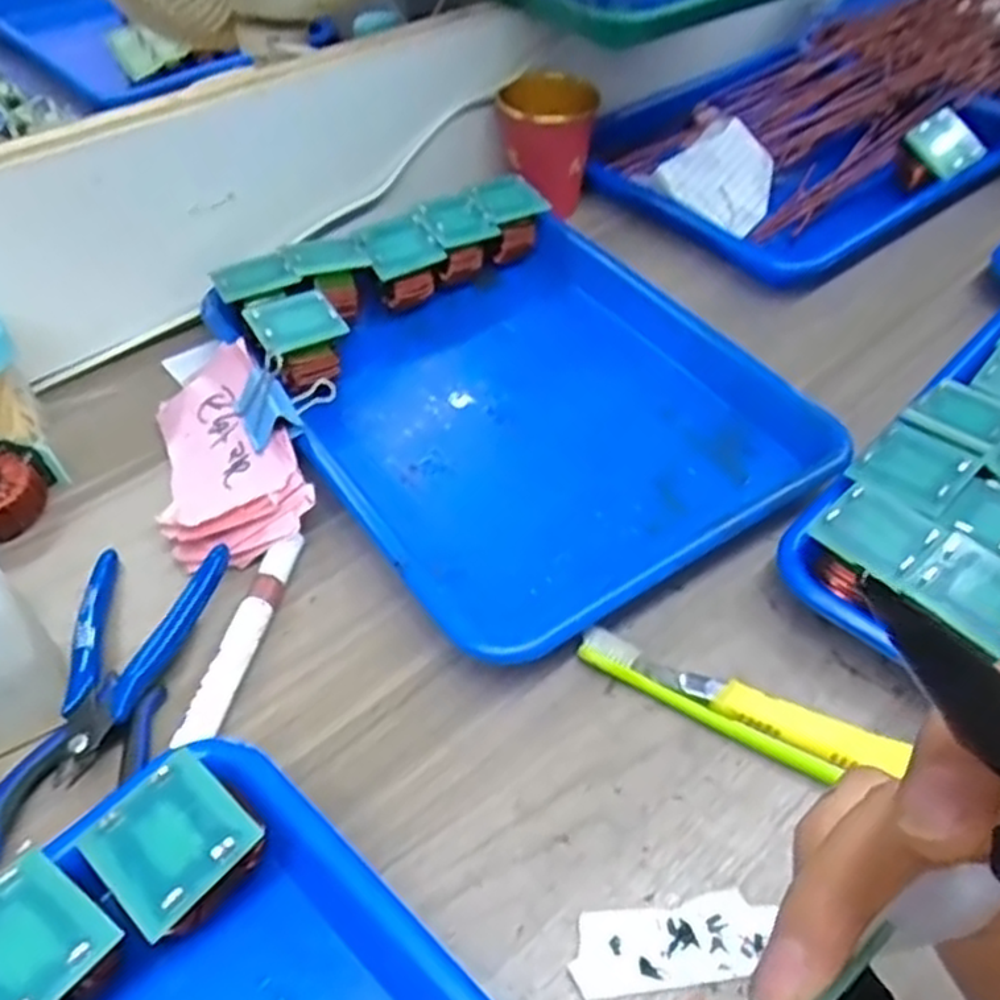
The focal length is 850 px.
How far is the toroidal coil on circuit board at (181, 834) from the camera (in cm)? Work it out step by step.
Endpoints: (112, 895), (227, 790)
True size ≈ 5.5 cm
Apparent size = √((227 − 112)² + (895 − 790)²) = 156 px
Depth = focal length × true size / apparent size = 850 × 5.5 / 156 = 30.0 cm
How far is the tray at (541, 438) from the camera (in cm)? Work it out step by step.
Endpoints: (438, 626), (774, 372)
True size ≈ 23.9 cm
Apparent size = √((774 − 438)² + (626 − 372)²) = 421 px
Depth = focal length × true size / apparent size = 850 × 23.9 / 421 = 48.3 cm
